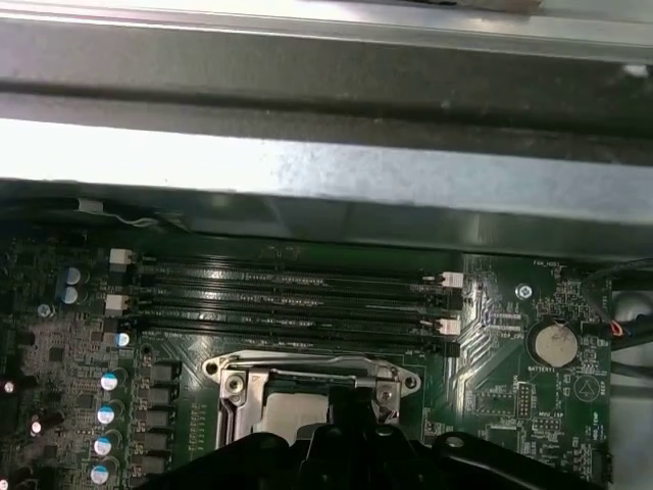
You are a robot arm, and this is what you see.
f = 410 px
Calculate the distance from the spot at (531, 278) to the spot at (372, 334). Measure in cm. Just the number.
8.1

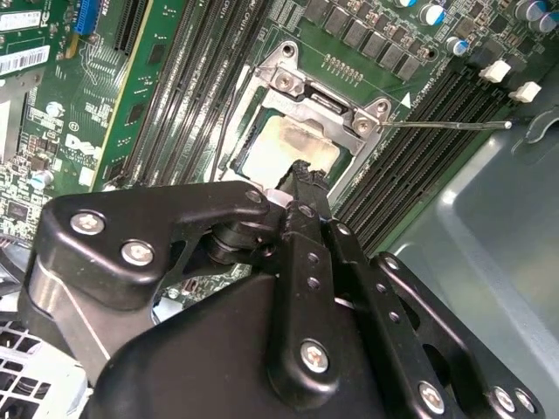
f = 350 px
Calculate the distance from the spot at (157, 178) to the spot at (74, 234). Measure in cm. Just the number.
13.8

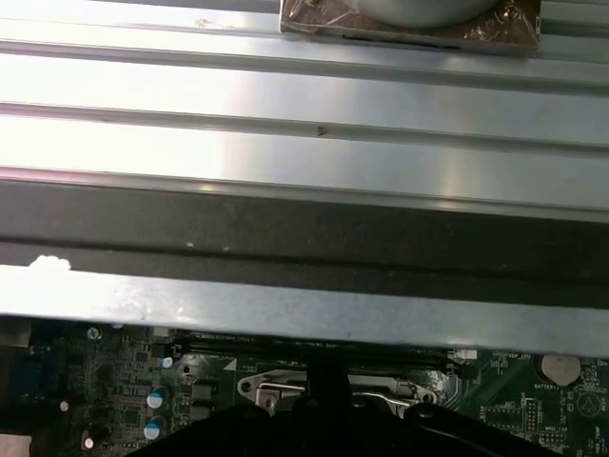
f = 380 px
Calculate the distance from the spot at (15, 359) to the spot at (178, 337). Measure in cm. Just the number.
7.9

